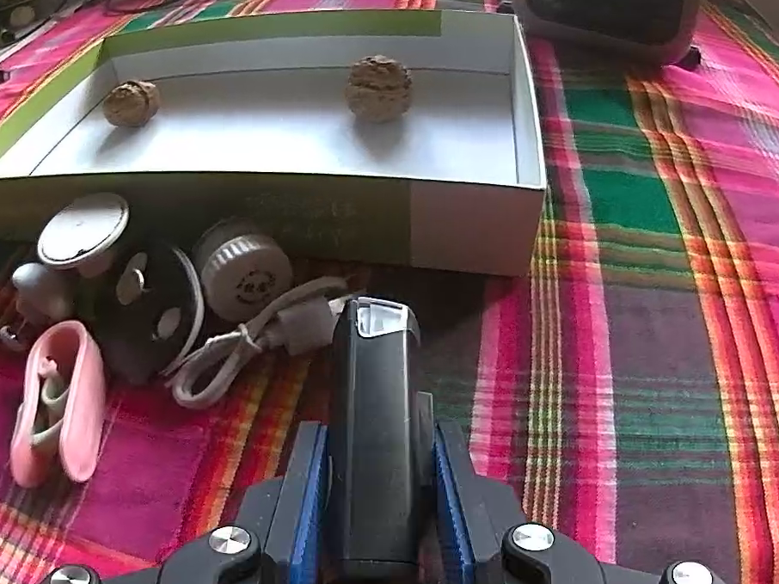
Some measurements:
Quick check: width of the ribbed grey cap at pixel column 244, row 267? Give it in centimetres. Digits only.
2.5

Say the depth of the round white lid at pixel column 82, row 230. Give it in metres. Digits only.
0.149

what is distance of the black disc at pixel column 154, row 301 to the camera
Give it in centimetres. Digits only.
14.3

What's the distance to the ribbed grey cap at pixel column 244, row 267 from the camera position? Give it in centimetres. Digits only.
14.4

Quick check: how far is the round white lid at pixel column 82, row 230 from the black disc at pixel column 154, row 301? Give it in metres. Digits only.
0.037

